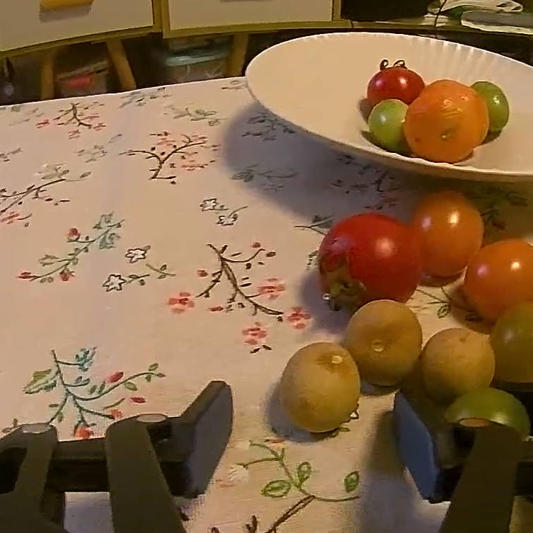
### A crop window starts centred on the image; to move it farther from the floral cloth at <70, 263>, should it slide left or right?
Right.

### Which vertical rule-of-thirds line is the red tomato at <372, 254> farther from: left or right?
Left.

